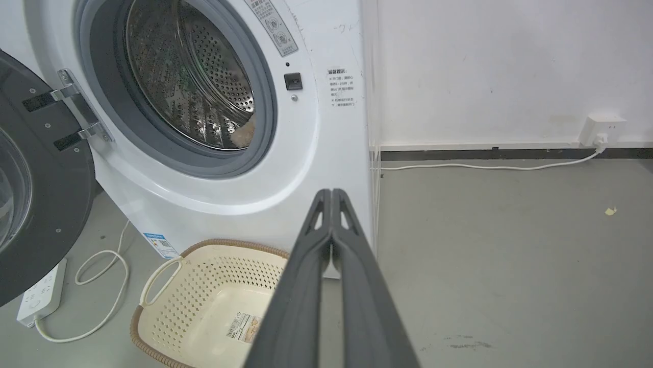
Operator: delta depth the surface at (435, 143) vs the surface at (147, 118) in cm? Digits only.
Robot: 38.5
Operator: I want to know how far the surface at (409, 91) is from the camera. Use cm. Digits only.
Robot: 79.8
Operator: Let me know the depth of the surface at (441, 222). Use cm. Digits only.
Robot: 70.6
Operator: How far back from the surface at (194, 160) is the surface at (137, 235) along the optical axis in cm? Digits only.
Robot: 35.5
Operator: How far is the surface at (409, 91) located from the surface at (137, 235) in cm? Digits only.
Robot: 104.1
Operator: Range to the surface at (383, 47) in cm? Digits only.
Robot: 73.5
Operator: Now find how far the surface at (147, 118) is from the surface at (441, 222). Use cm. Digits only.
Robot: 76.3
